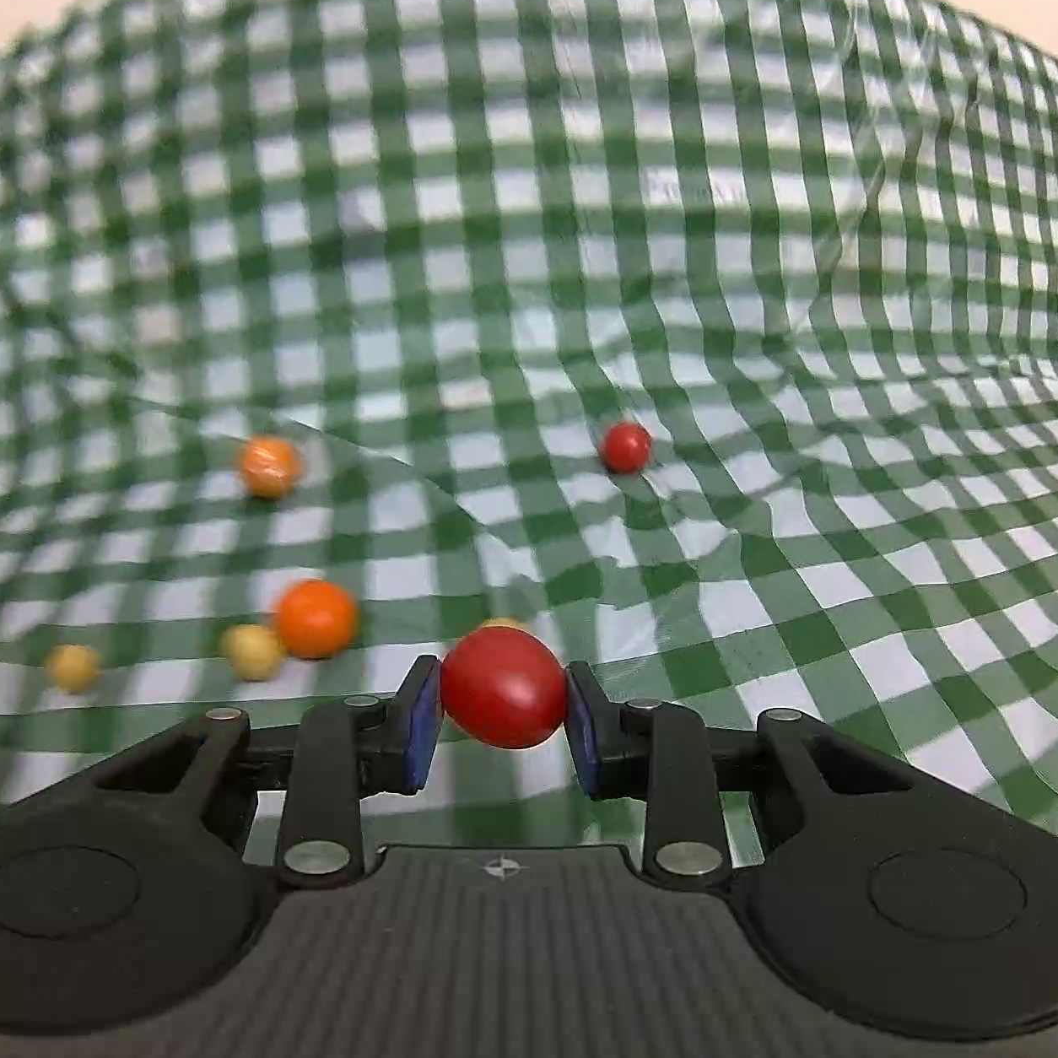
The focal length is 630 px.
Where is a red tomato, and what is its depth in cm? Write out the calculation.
Pixel: (502, 686)
Edges: (459, 642), (551, 734)
Span in the image = √((551 − 459)² + (734 − 642)²) = 130 px
Real span ≈ 2.8 cm
Distance from the camera = focal length × real span / span in the image = 630 × 2.8 / 130 = 13.6 cm
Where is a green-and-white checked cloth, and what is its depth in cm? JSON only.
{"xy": [423, 222], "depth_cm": 44.3}
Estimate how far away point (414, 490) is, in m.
0.371
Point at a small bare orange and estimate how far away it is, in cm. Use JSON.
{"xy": [267, 461], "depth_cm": 36.9}
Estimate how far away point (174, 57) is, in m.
0.354
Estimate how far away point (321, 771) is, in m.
0.075
